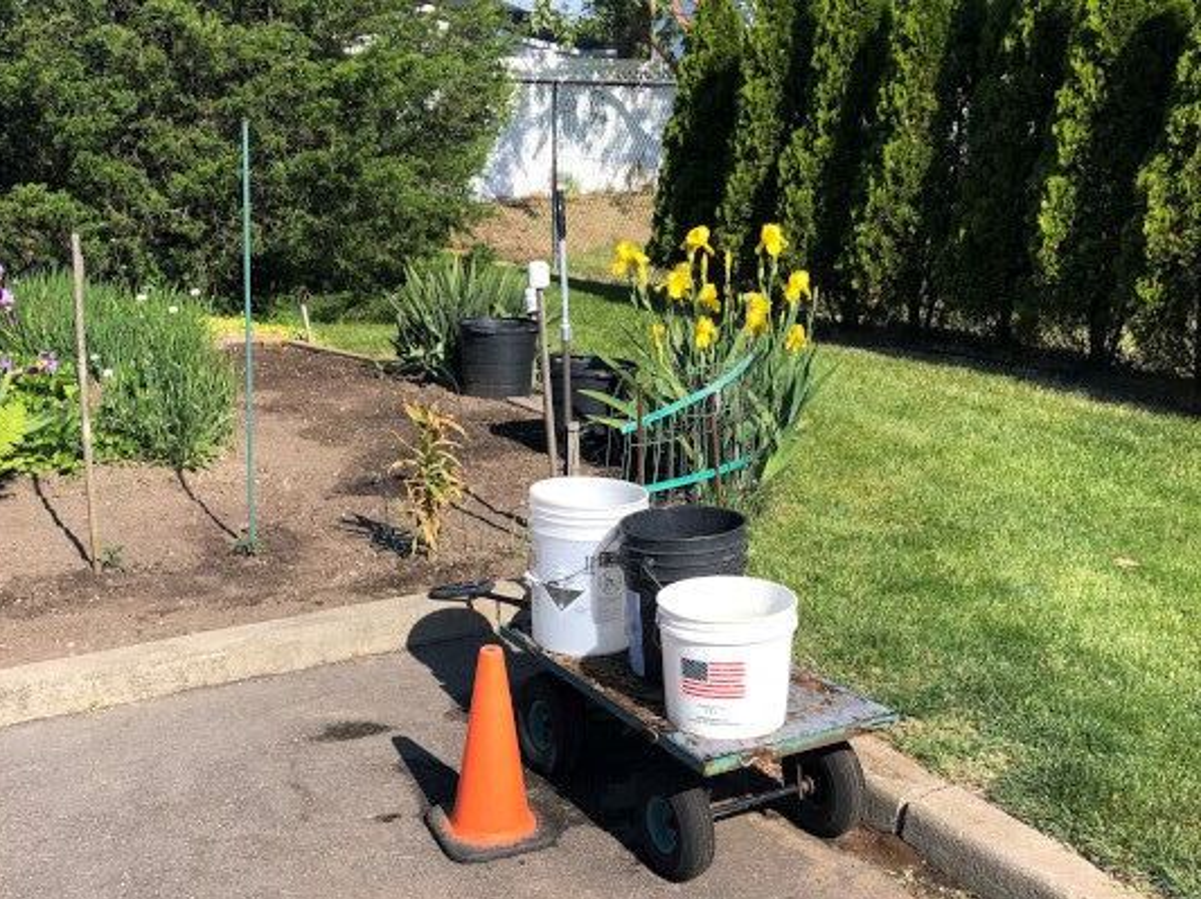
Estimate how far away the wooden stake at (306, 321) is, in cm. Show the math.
Endpoints: (301, 299), (309, 344)
True size ≈ 36.9 cm
Size in the image = √((309 - 301)² + (344 - 299)²) = 46 px
Focal length ≈ 1390 px
Depth = focal length × true size / size in the image = 1390 × 36.9 / 46 = 1115.0 cm
